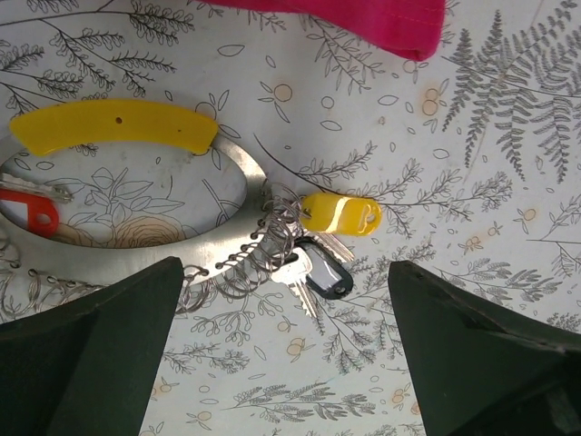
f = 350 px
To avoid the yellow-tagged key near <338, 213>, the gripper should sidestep left.
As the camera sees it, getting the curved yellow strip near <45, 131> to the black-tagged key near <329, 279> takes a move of 124 mm right, 71 mm down and 61 mm forward.
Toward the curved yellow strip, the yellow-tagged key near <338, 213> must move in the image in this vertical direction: up.
